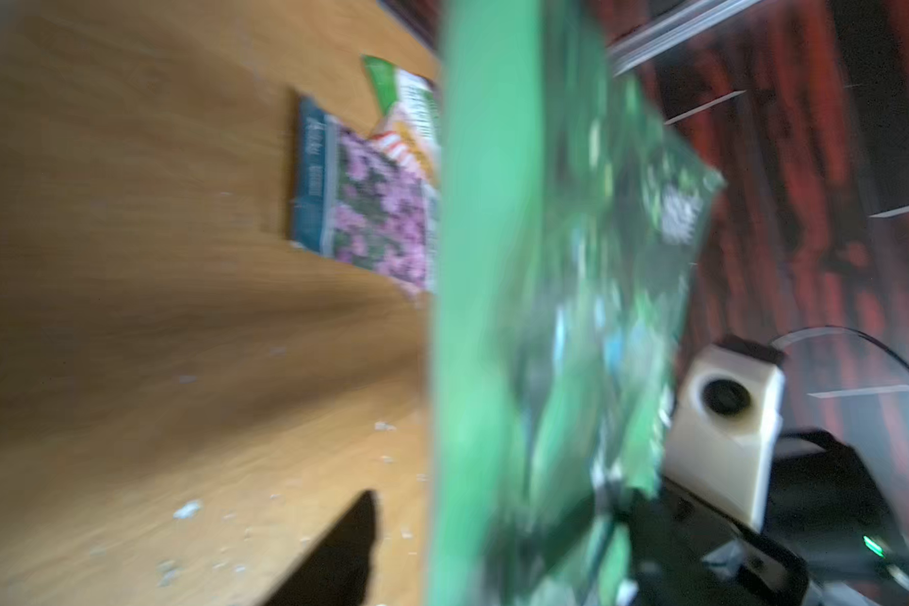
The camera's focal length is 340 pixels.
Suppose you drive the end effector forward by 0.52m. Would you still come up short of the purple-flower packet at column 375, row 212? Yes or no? No.
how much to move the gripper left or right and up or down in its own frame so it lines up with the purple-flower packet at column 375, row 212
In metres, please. 0.101m left and 0.026m up.
